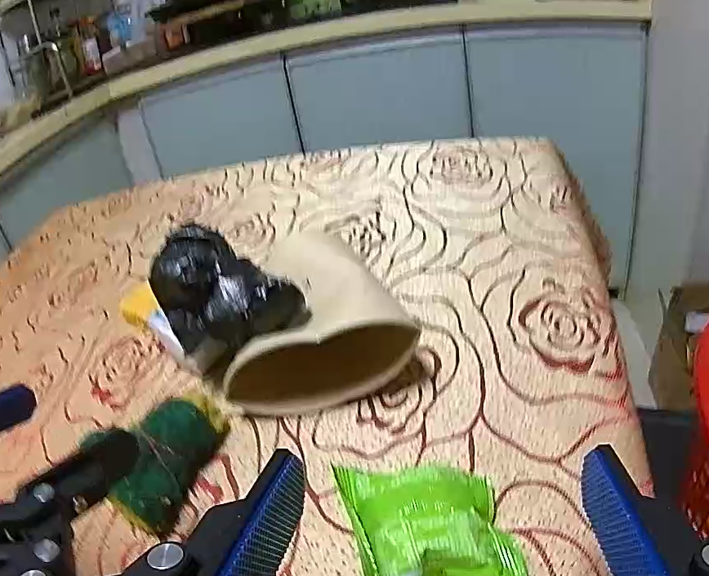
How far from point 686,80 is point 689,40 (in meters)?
0.078

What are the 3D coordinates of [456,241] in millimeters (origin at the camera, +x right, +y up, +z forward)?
(66, 31, 323)

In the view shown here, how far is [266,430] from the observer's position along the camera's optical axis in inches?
8.92

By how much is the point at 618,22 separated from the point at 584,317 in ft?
2.889

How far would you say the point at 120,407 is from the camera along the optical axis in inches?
10.33

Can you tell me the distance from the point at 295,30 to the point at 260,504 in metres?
0.999

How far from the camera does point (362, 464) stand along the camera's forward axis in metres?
0.200

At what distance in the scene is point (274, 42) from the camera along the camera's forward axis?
0.932m

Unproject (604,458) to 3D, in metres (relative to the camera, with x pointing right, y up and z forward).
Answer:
(0.055, -0.038, 0.097)

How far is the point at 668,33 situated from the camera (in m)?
0.718

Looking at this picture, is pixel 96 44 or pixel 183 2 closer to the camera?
pixel 183 2

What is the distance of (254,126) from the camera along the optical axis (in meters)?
1.043

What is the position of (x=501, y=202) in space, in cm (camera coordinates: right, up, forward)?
(10.7, 6.5, 35.8)

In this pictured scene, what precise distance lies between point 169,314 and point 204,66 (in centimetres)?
90.5

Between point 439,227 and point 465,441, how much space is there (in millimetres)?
180

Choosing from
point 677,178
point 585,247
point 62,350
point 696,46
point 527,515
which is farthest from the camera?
point 677,178

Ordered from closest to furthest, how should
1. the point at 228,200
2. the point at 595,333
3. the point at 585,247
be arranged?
the point at 595,333 < the point at 585,247 < the point at 228,200

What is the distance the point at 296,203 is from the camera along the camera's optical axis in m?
0.427

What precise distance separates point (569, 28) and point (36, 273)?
38.18 inches

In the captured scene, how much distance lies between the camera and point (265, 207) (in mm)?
435

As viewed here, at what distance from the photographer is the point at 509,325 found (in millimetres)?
249

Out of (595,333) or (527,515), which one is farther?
(595,333)

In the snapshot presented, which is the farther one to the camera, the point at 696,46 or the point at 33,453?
the point at 696,46
